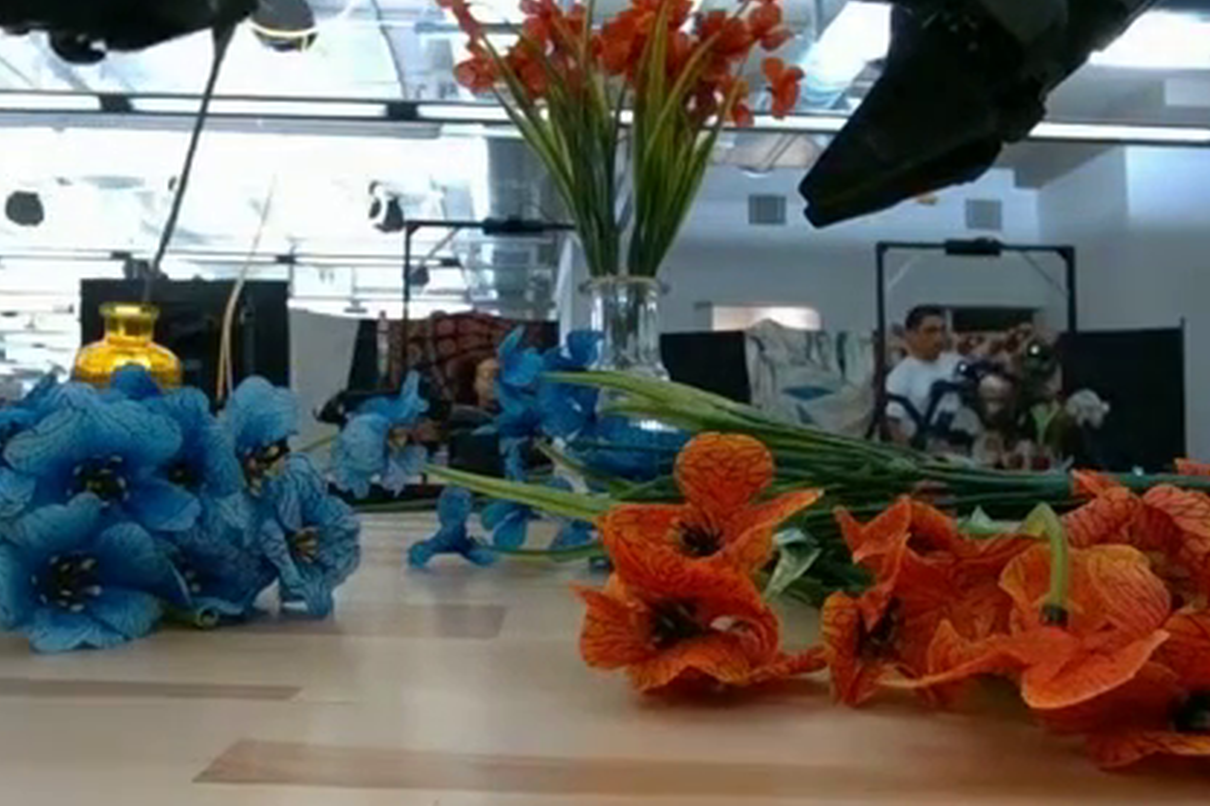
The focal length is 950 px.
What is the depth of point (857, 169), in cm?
38.5
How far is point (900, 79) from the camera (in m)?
0.38
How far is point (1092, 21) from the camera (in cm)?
37.5
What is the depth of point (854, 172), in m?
0.39
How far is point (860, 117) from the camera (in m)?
0.38
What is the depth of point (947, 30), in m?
0.35
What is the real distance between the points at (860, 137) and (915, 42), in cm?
4.1
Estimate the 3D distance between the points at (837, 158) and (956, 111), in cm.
4.7
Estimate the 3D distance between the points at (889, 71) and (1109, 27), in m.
0.09
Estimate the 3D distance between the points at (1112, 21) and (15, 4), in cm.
52.8
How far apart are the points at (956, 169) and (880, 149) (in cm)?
7.8
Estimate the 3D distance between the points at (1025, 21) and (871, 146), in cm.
7.7
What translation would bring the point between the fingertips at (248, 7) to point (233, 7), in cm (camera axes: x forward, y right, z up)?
-1.6, -0.4, -0.6
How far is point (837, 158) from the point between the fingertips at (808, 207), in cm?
3.9
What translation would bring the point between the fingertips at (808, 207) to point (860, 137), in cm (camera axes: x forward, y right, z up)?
-4.2, 0.9, 2.1
